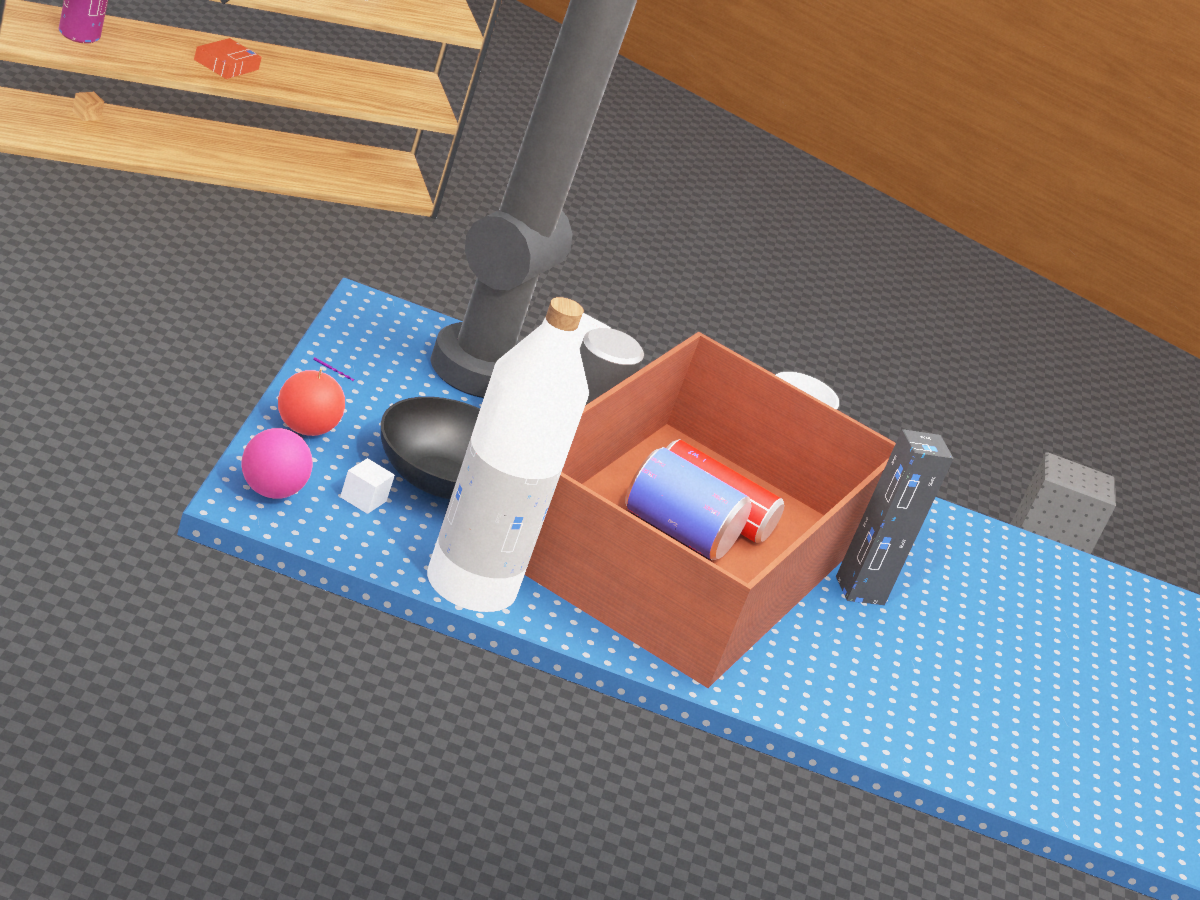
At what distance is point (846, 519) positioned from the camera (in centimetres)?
224.7

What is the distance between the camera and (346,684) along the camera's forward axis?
3.011 metres

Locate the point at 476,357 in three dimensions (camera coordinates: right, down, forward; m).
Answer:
(-0.132, -0.099, 2.388)

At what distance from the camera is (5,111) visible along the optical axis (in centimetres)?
402.0

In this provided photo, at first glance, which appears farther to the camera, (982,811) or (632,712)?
(632,712)

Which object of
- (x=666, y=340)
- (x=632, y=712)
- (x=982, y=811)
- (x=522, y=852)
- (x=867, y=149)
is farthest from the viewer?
(x=867, y=149)

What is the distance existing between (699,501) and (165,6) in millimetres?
2784

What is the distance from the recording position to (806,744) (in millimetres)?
2065

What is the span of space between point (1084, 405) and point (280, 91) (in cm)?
167.5

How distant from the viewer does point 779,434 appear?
239.5 centimetres

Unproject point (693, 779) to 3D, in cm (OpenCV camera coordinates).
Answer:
(12.9, 45.4, 306.9)

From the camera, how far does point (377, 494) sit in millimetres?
2149

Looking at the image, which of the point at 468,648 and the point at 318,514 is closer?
the point at 318,514

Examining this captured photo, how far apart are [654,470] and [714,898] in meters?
0.852

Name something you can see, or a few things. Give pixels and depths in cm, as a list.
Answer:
- can [688,503]: 222.9 cm
- box [894,517]: 222.9 cm

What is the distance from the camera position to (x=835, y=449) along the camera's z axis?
7.767 ft

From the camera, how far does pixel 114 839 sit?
2.647 metres

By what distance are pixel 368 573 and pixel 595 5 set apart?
0.596m
